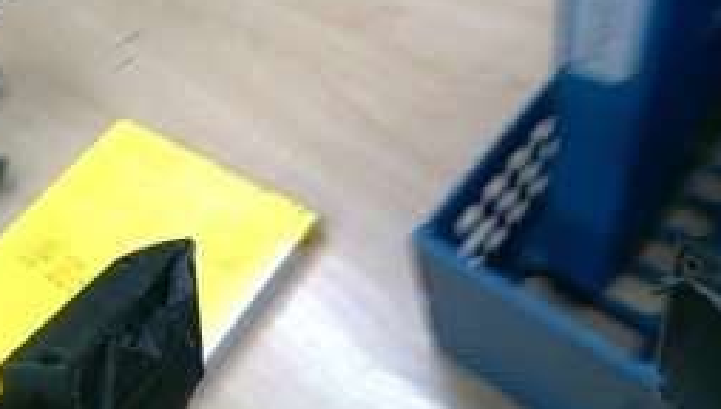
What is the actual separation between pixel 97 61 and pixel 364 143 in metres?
0.218

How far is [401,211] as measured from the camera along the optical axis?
32.1 cm

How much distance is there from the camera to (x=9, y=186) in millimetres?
384

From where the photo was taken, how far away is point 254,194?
0.321 metres

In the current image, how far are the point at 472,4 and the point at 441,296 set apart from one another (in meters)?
0.252

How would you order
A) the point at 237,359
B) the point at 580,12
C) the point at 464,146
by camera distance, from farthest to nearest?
the point at 464,146 > the point at 237,359 > the point at 580,12

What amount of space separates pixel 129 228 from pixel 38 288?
0.052 m

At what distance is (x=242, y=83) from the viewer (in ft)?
1.317

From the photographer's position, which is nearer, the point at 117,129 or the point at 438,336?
the point at 438,336

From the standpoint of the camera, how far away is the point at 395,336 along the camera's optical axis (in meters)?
0.280

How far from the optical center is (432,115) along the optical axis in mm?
357

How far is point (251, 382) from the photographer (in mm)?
279

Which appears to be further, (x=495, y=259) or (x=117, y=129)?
(x=117, y=129)

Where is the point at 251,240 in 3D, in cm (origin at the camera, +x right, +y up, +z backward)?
(-5.4, -1.8, -30.5)

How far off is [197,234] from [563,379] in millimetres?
192

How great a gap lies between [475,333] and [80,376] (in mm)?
181

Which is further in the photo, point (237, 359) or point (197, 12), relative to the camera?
point (197, 12)

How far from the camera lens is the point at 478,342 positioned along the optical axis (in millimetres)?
231

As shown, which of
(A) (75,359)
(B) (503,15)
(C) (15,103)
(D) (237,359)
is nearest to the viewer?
(A) (75,359)

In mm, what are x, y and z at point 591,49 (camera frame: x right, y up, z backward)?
(67, 44, -177)

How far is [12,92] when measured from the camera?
440mm

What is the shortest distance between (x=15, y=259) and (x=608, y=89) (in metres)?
0.294

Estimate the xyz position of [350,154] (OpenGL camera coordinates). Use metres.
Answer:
(-0.005, 0.028, -0.350)
